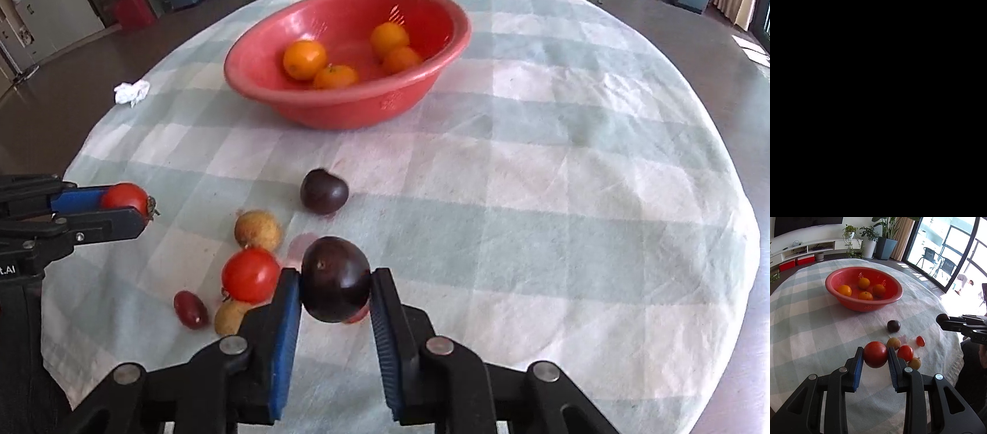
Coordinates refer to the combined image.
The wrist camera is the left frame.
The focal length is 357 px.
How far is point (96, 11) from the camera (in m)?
2.592
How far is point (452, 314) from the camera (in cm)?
16.8
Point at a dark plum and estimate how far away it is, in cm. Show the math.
Location: (335, 279)
Edges: (336, 236), (336, 323)
Size in the image = 323 - 236 = 87 px
True size ≈ 2.9 cm
Distance from the camera = focal length * true size / size in the image = 357 * 2.9 / 87 = 11.9 cm
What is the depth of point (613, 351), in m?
0.126
